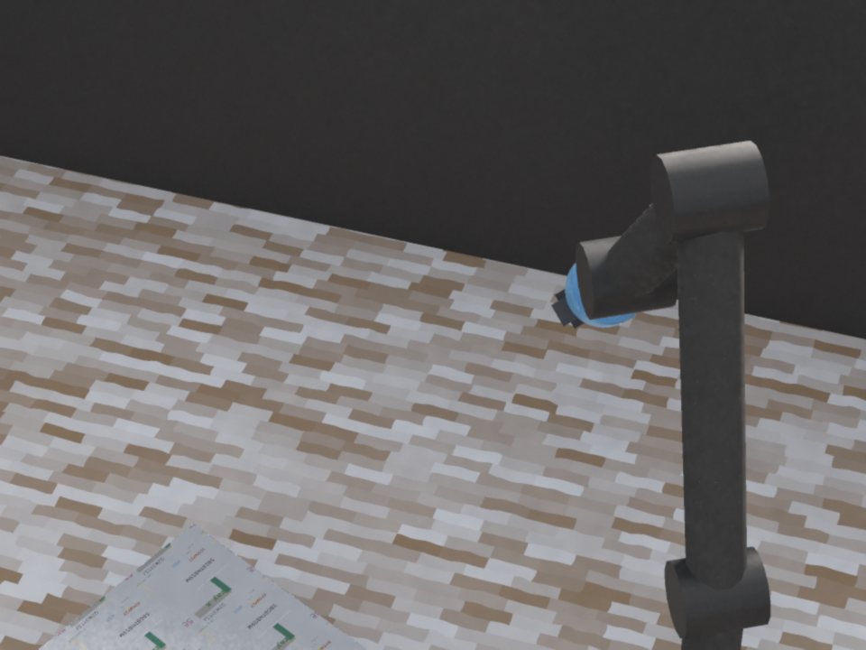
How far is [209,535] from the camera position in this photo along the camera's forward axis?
162.1 centimetres

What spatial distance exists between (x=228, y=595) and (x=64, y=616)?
0.15 meters

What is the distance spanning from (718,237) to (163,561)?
1.869 ft

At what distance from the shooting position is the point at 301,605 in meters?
1.57

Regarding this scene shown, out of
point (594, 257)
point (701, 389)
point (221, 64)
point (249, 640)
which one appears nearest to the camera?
point (701, 389)

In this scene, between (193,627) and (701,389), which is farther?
(193,627)

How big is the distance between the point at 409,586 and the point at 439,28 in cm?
48.7

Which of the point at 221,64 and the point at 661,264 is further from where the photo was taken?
the point at 221,64

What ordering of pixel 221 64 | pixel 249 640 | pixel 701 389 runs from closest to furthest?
pixel 701 389, pixel 249 640, pixel 221 64

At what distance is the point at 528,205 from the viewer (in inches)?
73.27

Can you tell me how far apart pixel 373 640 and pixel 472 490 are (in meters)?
0.18

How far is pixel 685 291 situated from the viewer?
1306 millimetres

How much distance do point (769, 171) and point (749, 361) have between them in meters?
0.18

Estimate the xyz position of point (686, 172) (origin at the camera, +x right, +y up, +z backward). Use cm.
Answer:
(16.0, 9.6, -125.8)

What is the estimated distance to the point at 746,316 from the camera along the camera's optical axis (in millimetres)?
1860

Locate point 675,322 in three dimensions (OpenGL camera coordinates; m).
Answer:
(0.225, 0.002, -1.857)

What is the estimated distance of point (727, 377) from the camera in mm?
1327

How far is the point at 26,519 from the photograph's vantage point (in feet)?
5.62

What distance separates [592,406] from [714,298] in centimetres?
49.7

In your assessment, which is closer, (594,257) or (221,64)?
(594,257)

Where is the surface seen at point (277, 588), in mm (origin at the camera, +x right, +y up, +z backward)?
(-123, -208, -1580)

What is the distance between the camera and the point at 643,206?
5.950ft

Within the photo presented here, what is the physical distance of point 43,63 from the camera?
76.75 inches
